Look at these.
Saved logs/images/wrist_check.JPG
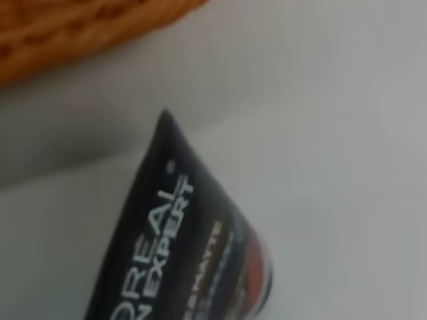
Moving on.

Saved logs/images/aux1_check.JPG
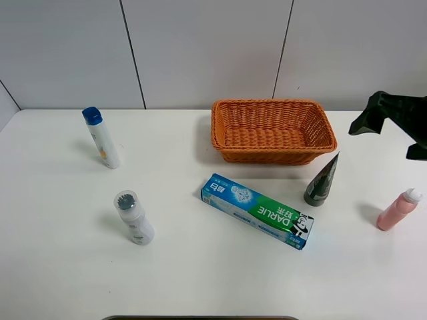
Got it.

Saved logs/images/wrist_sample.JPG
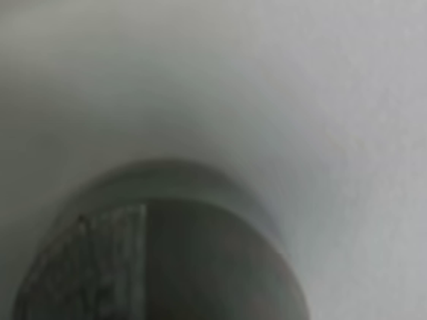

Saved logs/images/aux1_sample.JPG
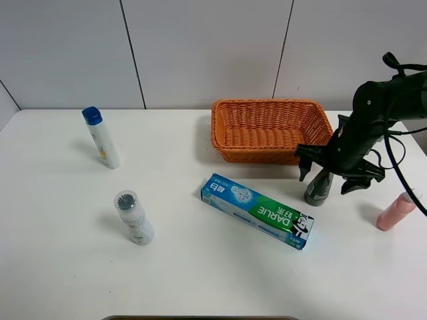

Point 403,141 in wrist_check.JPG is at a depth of 13.5 in.
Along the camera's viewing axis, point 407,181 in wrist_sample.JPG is 6.8 in out.
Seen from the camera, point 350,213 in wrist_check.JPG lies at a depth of 13.4 in.
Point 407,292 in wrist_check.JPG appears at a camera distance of 13.1 in.
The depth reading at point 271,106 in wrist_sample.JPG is 6.7 in.
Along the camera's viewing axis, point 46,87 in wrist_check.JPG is 14.8 in out.
